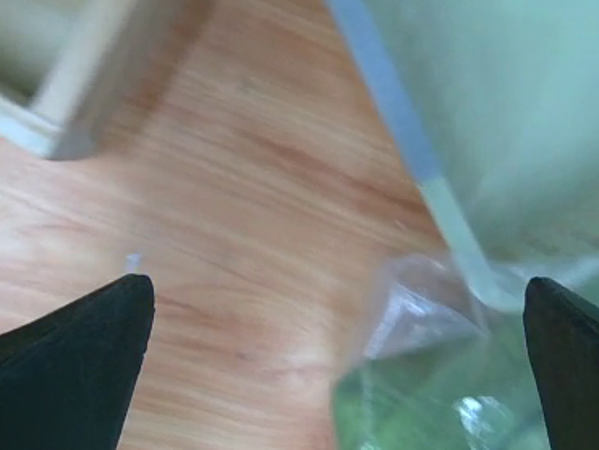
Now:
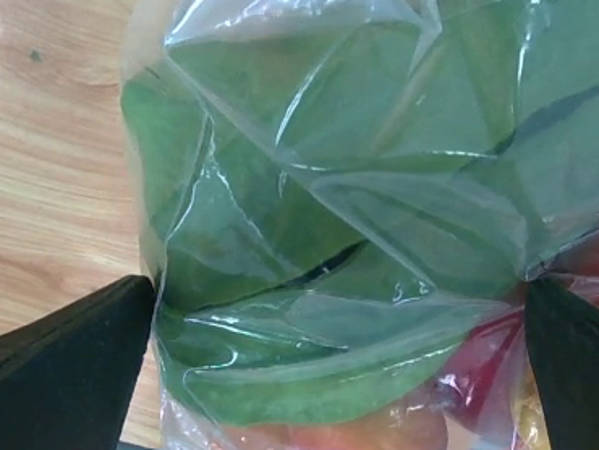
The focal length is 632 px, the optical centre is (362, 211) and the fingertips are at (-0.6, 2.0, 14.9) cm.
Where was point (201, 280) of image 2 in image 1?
out of view
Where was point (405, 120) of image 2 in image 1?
[475, 382]
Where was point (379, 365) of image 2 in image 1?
out of view
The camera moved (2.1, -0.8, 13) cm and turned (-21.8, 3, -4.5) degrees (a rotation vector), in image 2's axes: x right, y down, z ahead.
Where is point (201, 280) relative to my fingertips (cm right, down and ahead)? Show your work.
In image 1: out of view, so can't triangulate
Estimated depth ~ 13.9 cm
Right of the camera = (x - centre x) * depth / focal length = (201 - 362) * 13.9 / 632 = -3.5 cm
Down from the camera = (y - centre y) * depth / focal length = (280 - 211) * 13.9 / 632 = 1.5 cm
From the fingertips = (right, down, depth) - fingertips = (-3.5, 1.5, 13.9) - (-0.6, 2.0, 14.9) = (-2.9, -0.5, -1.0) cm
Between the fingers? maybe
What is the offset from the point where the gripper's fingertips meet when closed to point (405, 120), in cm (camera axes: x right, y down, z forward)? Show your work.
In image 1: (475, 382)
Lens distortion: small
Corrected for the turn = (475, 382) rotated by (21.8, -3, 4.5) degrees = (434, 144)
Disparity in x = 434 - 405 = 29 px
Pixels from centre = 434 - 362 = 72 px
Depth = (focal length * move right - pixels from centre * move ahead) / disparity = (632 * 2.1 - 72 * 13) / 29 = (1327.2 - 936) / 29 = 391.2 / 29 = 13.5 cm
Right of the camera = (x - centre x) * depth / focal length = (405 - 362) * 13.5 / 632 = 0.9 cm
Down from the camera = (y - centre y) * depth / focal length = (120 - 211) * 13.5 / 632 = -1.9 cm
From the fingertips = (right, down, depth) - fingertips = (0.9, -1.9, 13.5) - (-0.6, 2.0, 14.9) = (1.5, -3.9, -1.4) cm
Between the fingers? no
